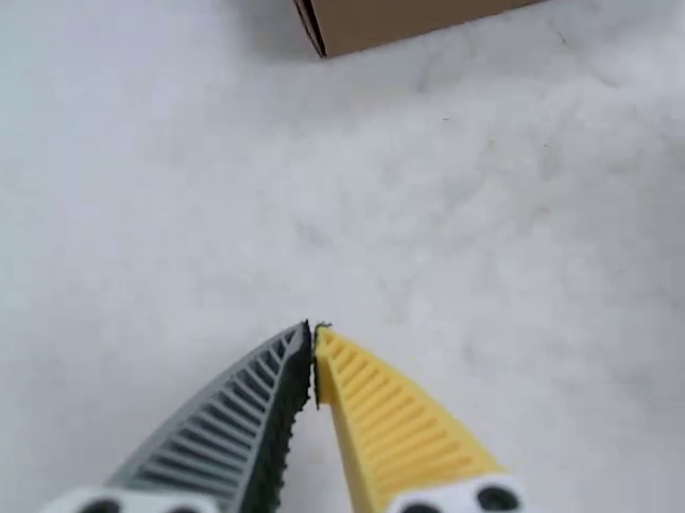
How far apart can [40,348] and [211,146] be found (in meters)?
0.098

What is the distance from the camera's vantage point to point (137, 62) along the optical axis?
0.222 m

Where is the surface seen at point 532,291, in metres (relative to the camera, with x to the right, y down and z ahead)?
(0.060, 0.011, 0.154)

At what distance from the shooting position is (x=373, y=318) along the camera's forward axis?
0.160 m

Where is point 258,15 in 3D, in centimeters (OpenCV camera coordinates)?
(-3.7, -10.8, 22.0)

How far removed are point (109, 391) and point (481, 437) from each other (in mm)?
122

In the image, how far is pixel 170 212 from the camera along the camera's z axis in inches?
7.42

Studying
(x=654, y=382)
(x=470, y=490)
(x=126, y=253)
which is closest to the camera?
(x=470, y=490)

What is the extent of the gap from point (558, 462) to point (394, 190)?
0.325 ft

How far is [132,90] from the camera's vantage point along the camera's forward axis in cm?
21.6

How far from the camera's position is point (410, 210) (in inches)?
6.75

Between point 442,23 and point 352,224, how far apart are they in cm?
9.2

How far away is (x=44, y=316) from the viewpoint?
0.181m

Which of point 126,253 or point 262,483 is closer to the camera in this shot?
point 262,483

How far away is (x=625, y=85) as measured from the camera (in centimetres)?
17.5

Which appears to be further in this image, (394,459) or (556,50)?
(556,50)

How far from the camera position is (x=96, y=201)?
0.197 m

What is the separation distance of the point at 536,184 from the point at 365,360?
9.2cm

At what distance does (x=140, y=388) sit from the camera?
165 mm

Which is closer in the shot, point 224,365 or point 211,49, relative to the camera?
point 224,365

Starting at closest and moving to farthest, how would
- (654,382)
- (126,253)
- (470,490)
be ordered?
(470,490)
(654,382)
(126,253)

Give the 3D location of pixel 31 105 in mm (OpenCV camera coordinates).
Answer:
(-142, -69, 224)

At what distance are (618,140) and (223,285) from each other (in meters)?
0.146
